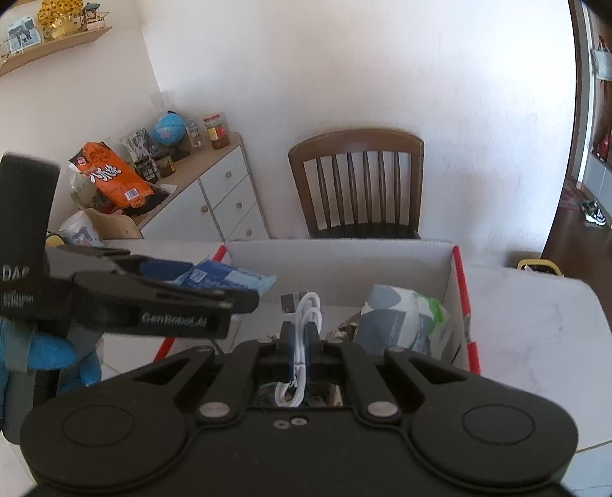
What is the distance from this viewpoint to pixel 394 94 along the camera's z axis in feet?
2.489

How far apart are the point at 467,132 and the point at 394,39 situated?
1.246 ft

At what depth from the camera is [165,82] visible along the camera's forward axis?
936 millimetres

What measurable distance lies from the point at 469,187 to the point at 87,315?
1089 millimetres

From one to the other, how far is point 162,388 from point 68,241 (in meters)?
0.749

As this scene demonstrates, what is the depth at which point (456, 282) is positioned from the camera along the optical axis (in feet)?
0.812

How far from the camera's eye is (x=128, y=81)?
0.809m

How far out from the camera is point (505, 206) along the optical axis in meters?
0.859

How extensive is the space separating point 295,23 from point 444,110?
0.556m

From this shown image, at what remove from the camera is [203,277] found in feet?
0.778

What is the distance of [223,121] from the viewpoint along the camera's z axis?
100.8 cm

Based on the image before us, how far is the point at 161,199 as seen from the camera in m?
0.710

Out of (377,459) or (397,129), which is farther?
(397,129)

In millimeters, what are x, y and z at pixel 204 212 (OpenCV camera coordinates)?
(-313, -160, 887)

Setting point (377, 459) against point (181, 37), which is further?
point (181, 37)

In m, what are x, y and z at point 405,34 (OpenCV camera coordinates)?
(0.314, -0.680, 0.606)

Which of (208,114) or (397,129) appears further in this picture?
(208,114)
